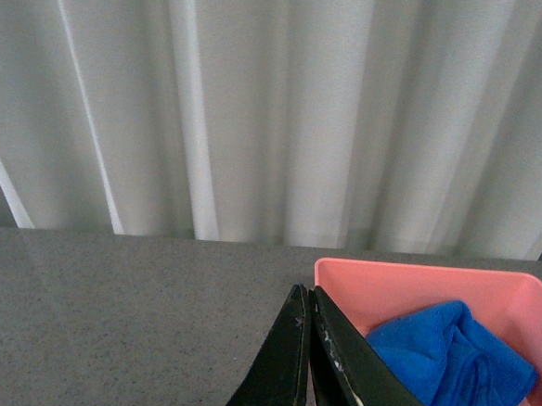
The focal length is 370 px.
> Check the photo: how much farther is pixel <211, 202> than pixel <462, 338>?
roughly 208 mm
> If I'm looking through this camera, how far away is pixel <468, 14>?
roughly 407 mm
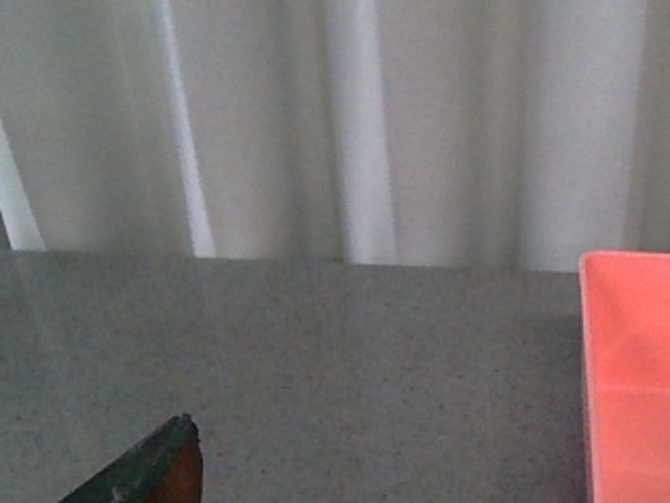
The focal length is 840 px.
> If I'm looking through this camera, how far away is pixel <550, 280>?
roughly 716 mm
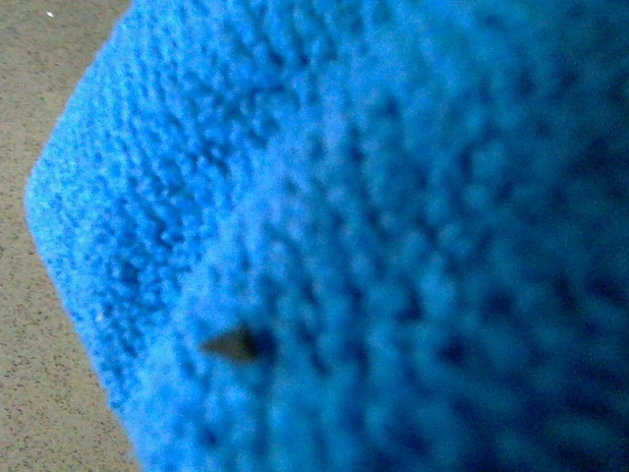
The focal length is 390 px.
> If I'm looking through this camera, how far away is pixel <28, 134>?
roughly 325 mm
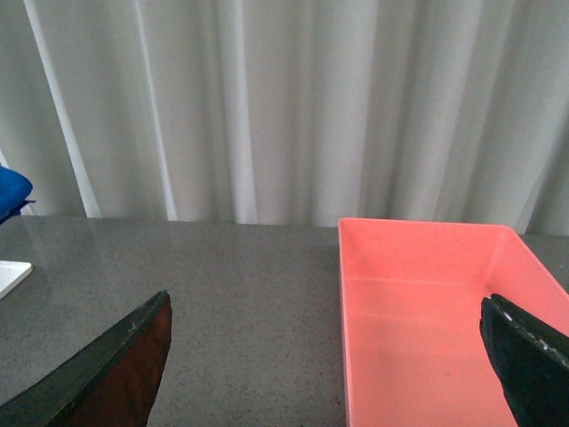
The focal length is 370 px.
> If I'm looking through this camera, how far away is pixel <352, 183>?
roughly 683 mm
